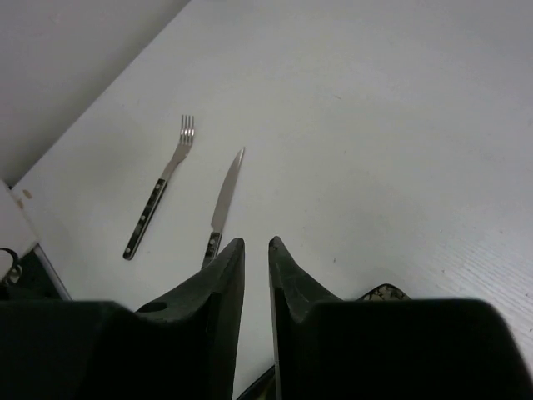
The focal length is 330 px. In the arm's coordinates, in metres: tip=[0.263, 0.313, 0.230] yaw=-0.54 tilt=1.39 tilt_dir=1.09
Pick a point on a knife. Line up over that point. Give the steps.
Knife: pixel (230, 181)
Spot straight below the gripper: (331, 318)
Offset right in the picture ~ -0.110 m
Offset up in the picture ~ 0.172 m
Picture right, in the arm's axes = (cos(yaw), sin(yaw)) = (cos(-0.54), sin(-0.54)) = (0.858, -0.514)
Picture up, in the arm's axes = (-sin(yaw), cos(yaw)) = (0.514, 0.858)
Move = offset right * picture right + offset up * picture up = -0.110 * (0.858, -0.514) + 0.172 * (0.514, 0.858) = (-0.006, 0.204) m
New position = tip + move = (0.263, 0.313) + (-0.006, 0.204) = (0.257, 0.517) m
Distance to move = sqrt((-0.006)**2 + 0.204**2) = 0.204 m
Already lined up (within 0.02 m)? 0.204 >= 0.02, so no
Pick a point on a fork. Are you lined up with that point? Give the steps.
Fork: pixel (187, 120)
Spot straight below the gripper: (331, 318)
Offset right in the picture ~ -0.180 m
Offset up in the picture ~ 0.289 m
Picture right, in the arm's axes = (cos(yaw), sin(yaw)) = (cos(-0.54), sin(-0.54)) = (0.858, -0.514)
Picture up, in the arm's axes = (-sin(yaw), cos(yaw)) = (0.514, 0.858)
Move = offset right * picture right + offset up * picture up = -0.180 * (0.858, -0.514) + 0.289 * (0.514, 0.858) = (-0.006, 0.340) m
New position = tip + move = (0.263, 0.313) + (-0.006, 0.340) = (0.257, 0.653) m
Distance to move = sqrt((-0.006)**2 + 0.340**2) = 0.340 m
Lined up (within 0.02 m)? 0.340 >= 0.02, so no
